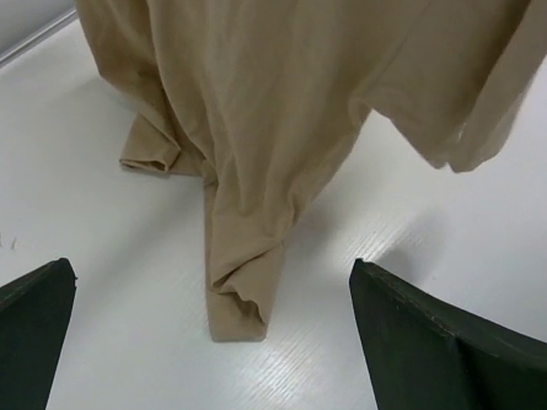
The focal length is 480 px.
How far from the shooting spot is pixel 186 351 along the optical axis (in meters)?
0.43

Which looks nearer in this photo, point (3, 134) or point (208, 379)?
point (208, 379)

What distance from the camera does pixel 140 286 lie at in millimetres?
456

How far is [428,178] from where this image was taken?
530 millimetres

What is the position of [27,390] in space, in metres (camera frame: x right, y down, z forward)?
(-0.060, 0.045, 0.111)

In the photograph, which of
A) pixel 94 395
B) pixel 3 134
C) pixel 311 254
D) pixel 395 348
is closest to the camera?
pixel 395 348

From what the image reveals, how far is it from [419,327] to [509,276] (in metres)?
0.43

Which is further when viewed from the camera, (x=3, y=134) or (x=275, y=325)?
(x=3, y=134)

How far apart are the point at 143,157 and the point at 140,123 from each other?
0.167 feet

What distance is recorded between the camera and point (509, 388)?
0.07 meters

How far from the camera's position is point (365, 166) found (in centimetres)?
53.5

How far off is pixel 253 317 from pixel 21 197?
0.29m

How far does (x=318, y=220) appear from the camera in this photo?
499 millimetres

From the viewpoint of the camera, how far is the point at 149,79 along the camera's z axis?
0.55 metres

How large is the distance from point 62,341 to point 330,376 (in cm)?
32.4

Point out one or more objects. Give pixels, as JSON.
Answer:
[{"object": "hanging t-shirt", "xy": [301, 39]}]

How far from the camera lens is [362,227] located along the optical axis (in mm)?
496

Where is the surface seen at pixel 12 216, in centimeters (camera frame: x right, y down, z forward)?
(-27.8, 1.2, 49.0)
